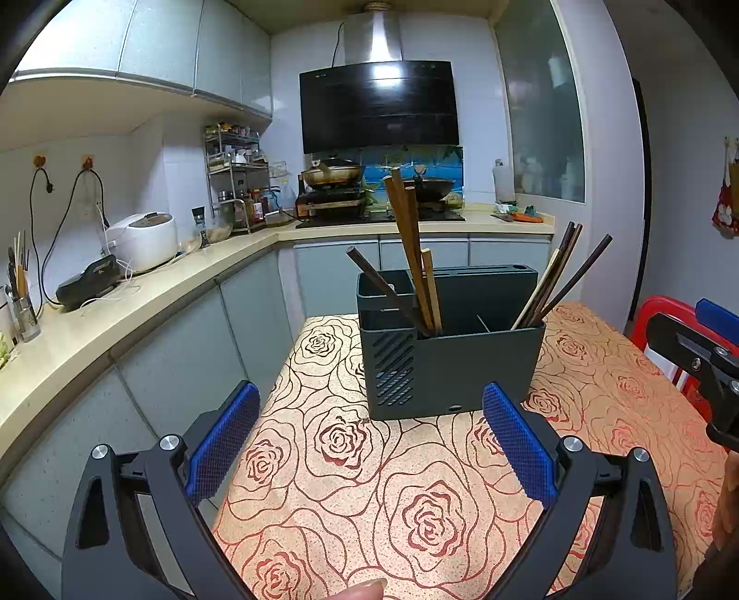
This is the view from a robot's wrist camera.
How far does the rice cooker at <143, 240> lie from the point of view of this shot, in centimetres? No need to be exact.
~73 centimetres
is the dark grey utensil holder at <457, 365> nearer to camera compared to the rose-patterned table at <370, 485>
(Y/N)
N
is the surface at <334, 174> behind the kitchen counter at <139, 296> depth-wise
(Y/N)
Y
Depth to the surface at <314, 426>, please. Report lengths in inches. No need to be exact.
~13 inches
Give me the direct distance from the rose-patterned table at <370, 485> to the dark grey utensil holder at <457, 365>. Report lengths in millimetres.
~155 millimetres
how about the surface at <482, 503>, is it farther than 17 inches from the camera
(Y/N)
N
